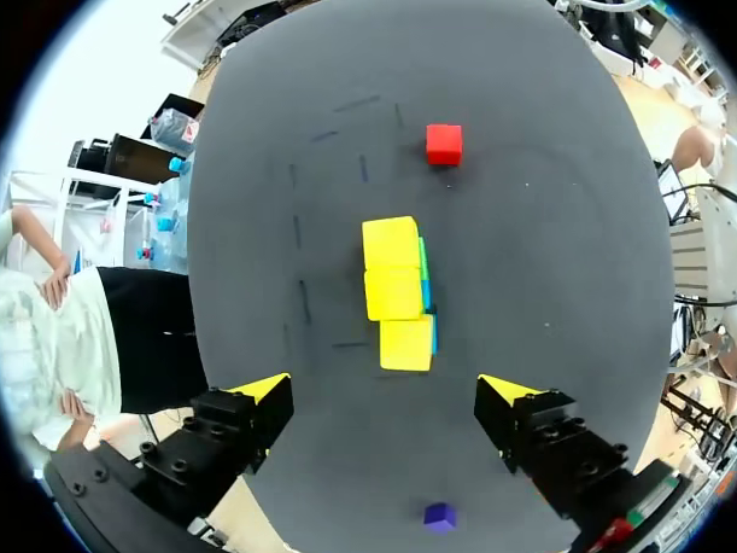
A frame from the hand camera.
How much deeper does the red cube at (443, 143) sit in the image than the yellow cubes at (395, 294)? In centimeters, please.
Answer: 4.7 centimeters.
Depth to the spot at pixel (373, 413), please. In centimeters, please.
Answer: 24.5 centimeters.
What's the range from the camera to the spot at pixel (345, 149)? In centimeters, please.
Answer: 25.2 centimeters.
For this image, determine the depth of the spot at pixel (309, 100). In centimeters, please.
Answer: 26.7 centimeters.
